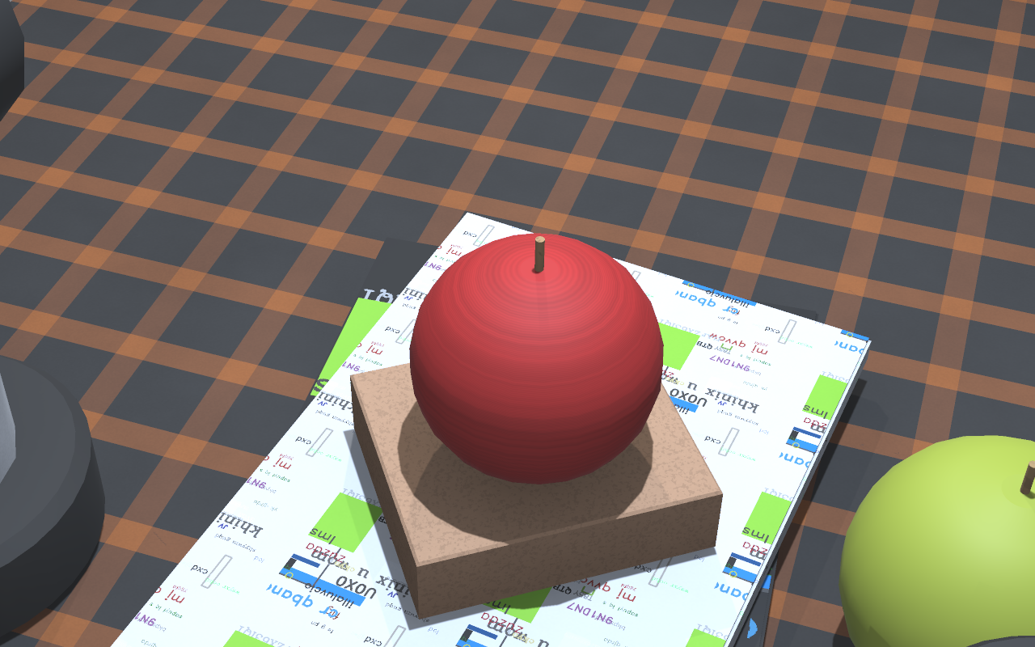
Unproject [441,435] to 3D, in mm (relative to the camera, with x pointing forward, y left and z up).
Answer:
(440, 21, -31)

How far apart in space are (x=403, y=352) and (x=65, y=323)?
0.426ft

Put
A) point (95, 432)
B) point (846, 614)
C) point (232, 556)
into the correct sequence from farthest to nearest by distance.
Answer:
point (95, 432)
point (232, 556)
point (846, 614)

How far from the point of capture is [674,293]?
1.836 feet

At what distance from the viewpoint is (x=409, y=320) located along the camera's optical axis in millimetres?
547

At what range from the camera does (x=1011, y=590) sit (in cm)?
40.3

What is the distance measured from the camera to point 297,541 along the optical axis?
474 mm

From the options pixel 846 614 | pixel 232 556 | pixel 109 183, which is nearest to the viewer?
pixel 846 614

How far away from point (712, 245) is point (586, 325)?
0.203 meters

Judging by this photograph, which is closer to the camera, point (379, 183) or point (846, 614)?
point (846, 614)

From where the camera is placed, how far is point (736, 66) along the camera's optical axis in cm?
70.4

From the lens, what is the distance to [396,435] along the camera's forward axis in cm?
47.3

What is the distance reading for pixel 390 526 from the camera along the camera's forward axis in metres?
0.473

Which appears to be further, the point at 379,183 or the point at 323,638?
the point at 379,183

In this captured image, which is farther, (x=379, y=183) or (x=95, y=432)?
(x=379, y=183)

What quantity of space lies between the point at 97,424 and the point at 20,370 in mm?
40

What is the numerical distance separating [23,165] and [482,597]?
30.1 cm

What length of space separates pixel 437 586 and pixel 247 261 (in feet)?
0.653

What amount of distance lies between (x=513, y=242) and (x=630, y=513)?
8.3cm

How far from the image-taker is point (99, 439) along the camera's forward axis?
1.746 feet

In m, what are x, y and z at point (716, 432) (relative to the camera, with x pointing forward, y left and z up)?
(0.510, -0.063, -0.035)

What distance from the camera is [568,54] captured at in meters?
0.710

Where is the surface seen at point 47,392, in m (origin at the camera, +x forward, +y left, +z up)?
(0.499, 0.146, -0.021)
